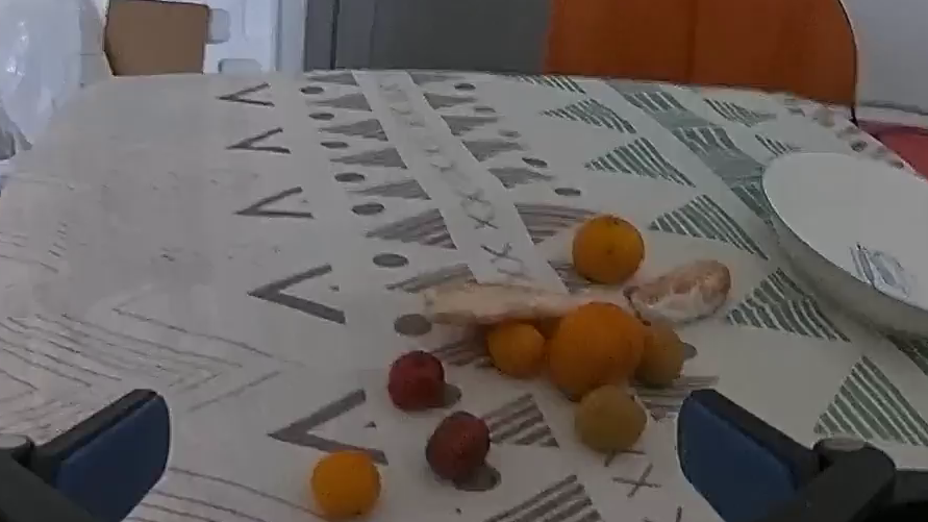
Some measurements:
Moving the small red fruit at x=460, y=445 horizontally to reach the white plate at x=888, y=243: right or left?
Right

vertically in the picture, does the small red fruit at x=460, y=445 go down or up to reach the white plate at x=888, y=243?
Up

Given a maximum jaw aperture of 5 centimeters, is the small orange fruit at x=604, y=247 too wide to be grasped between the jaws? Reply YES or NO.
NO

For the small red fruit at x=460, y=445, the stationary target, which direction must the small orange fruit at x=604, y=247 be moved horizontally in the image?
Left

